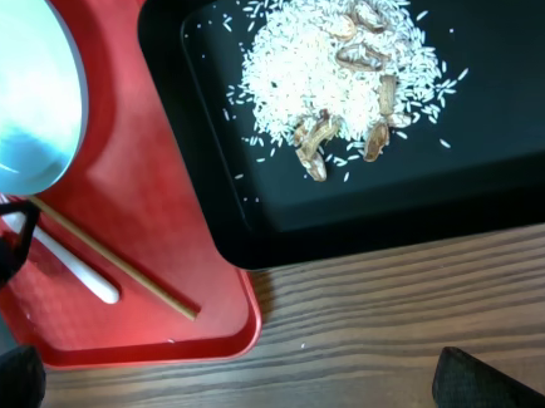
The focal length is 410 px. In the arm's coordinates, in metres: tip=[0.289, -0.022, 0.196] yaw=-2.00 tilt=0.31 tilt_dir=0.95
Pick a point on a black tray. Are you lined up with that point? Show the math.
Black tray: pixel (541, 162)
Where the gripper would land: (331, 165)
Gap right in the image ≈ 0.119 m
Gap up in the image ≈ 0.013 m
Image right, in the arm's axes = (cos(yaw), sin(yaw)) = (cos(-2.00), sin(-2.00)) = (-0.416, -0.909)
Image up, in the arm's axes = (-sin(yaw), cos(yaw)) = (0.909, -0.416)
Move = gap right × image right + gap up × image up = 0.119 × (-0.416, -0.909) + 0.013 × (0.909, -0.416) = (-0.038, -0.114) m
New position = tip + move = (0.289, -0.022) + (-0.038, -0.114) = (0.251, -0.136) m
Distance to move = √((-0.038)² + (-0.114)²) = 0.120 m
Lined up (within 0.02 m)? 0.120 ≥ 0.02, so no
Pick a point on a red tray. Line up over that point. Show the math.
Red tray: pixel (123, 193)
Where the gripper would land: (331, 165)
Gap right in the image ≈ -0.170 m
Gap up in the image ≈ -0.039 m
Image right, in the arm's axes = (cos(yaw), sin(yaw)) = (cos(-2.00), sin(-2.00)) = (-0.416, -0.909)
Image up, in the arm's axes = (-sin(yaw), cos(yaw)) = (0.909, -0.416)
Move = gap right × image right + gap up × image up = -0.170 × (-0.416, -0.909) + (-0.039) × (0.909, -0.416) = (0.035, 0.171) m
New position = tip + move = (0.289, -0.022) + (0.035, 0.171) = (0.324, 0.149) m
Distance to move = √(0.035² + 0.171²) = 0.175 m
Lined up before moving (within 0.02 m)? 0.175 ≥ 0.02, so no
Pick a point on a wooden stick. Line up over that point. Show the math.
Wooden stick: pixel (109, 255)
Where the gripper would land: (331, 165)
Gap right in the image ≈ -0.191 m
Gap up in the image ≈ -0.100 m
Image right, in the arm's axes = (cos(yaw), sin(yaw)) = (cos(-2.00), sin(-2.00)) = (-0.416, -0.909)
Image up, in the arm's axes = (-sin(yaw), cos(yaw)) = (0.909, -0.416)
Move = gap right × image right + gap up × image up = -0.191 × (-0.416, -0.909) + (-0.100) × (0.909, -0.416) = (-0.011, 0.215) m
New position = tip + move = (0.289, -0.022) + (-0.011, 0.215) = (0.278, 0.193) m
Distance to move = √((-0.011)² + 0.215²) = 0.215 m
Lined up before moving (within 0.02 m)? 0.215 ≥ 0.02, so no
